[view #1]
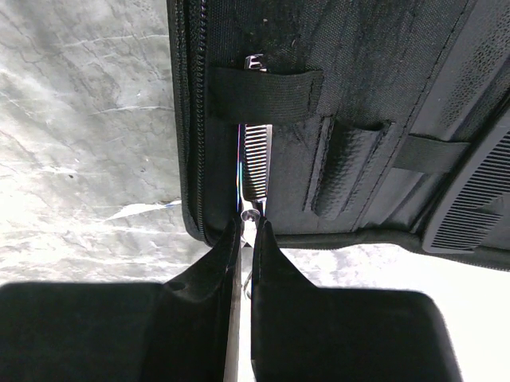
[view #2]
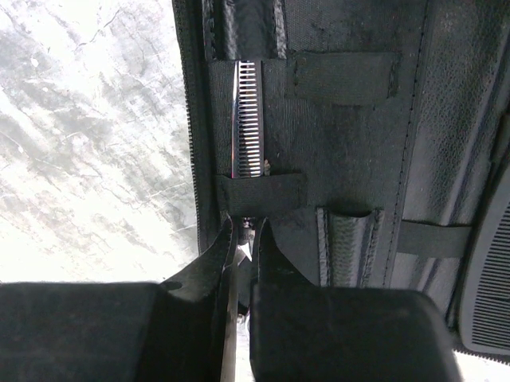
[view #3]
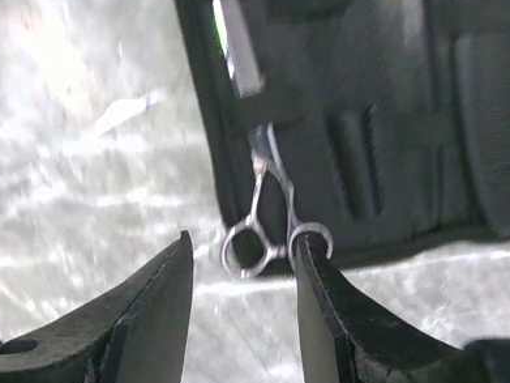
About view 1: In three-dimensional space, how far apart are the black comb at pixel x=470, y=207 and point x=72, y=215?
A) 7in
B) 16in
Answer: A
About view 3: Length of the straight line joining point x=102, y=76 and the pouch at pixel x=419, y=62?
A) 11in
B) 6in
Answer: B
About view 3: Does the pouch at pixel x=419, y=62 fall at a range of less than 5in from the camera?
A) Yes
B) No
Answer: B
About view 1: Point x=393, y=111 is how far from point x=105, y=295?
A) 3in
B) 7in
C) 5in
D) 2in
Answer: C
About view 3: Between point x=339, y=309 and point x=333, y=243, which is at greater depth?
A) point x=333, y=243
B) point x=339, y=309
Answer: A
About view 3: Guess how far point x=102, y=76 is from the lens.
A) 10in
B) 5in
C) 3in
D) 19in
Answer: A
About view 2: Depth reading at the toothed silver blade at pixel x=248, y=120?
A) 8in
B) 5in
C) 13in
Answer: B
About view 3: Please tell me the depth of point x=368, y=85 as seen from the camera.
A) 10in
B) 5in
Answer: A
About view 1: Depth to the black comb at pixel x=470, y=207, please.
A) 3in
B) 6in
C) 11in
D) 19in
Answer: B
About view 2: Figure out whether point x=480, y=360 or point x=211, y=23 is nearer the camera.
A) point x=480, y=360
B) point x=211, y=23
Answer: B
